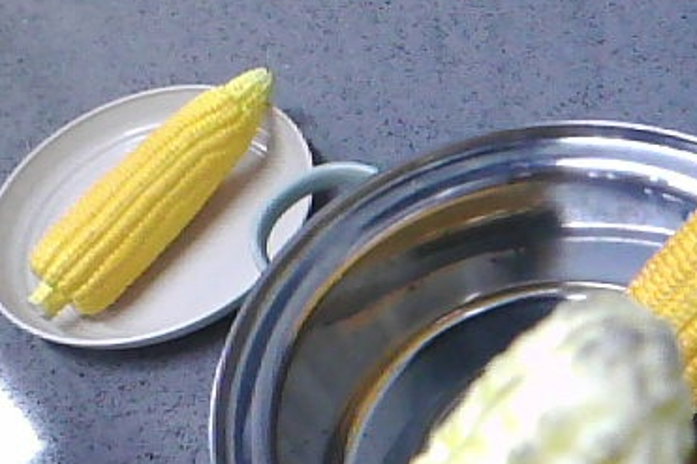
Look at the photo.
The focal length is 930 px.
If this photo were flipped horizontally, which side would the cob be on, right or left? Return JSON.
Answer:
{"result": "right"}
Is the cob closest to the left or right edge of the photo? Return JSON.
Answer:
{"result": "left"}
